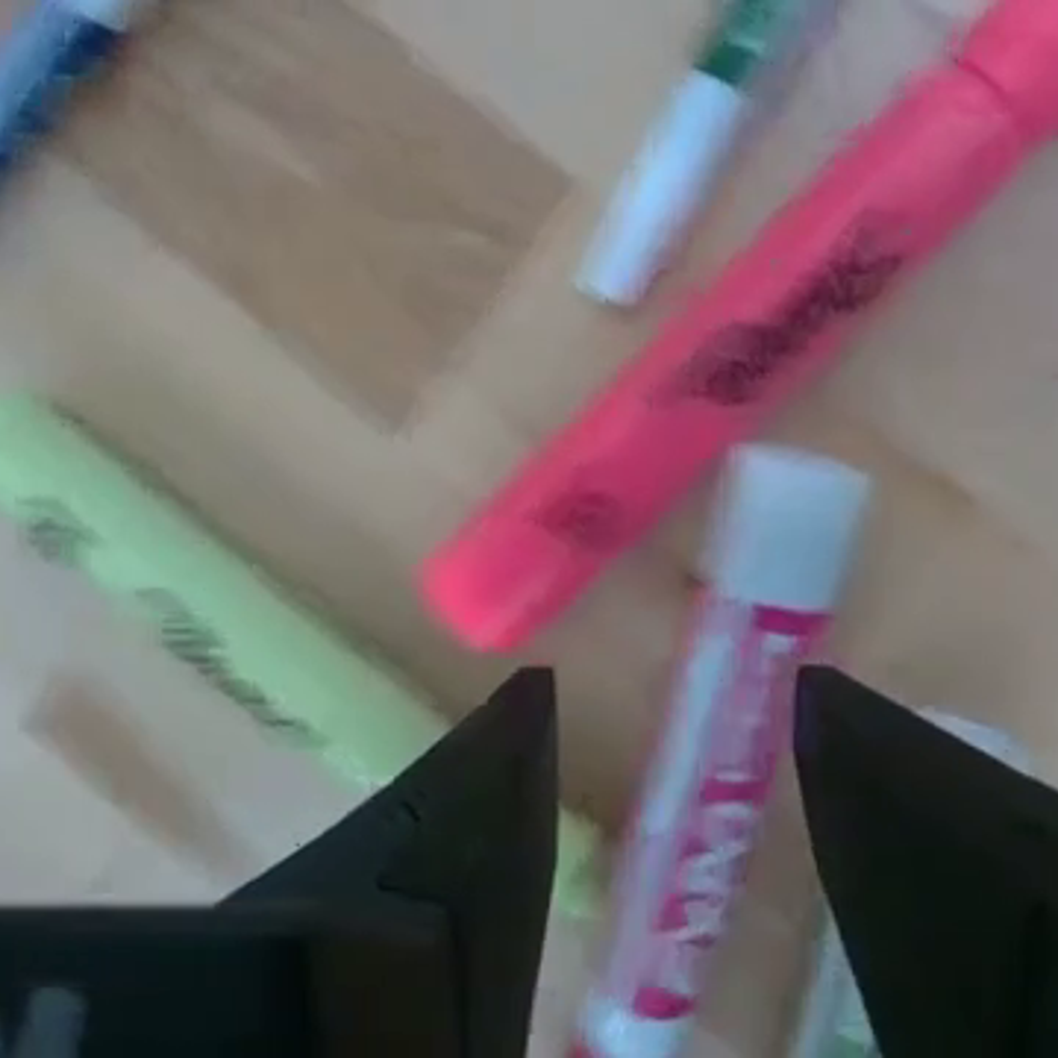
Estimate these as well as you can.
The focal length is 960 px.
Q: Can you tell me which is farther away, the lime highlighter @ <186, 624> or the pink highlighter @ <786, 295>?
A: lime highlighter
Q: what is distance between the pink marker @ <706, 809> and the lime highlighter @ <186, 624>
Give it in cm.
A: 8.0
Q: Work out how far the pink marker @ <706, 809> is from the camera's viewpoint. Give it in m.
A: 0.129
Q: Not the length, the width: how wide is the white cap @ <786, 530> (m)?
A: 0.018
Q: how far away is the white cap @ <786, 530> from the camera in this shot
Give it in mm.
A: 119
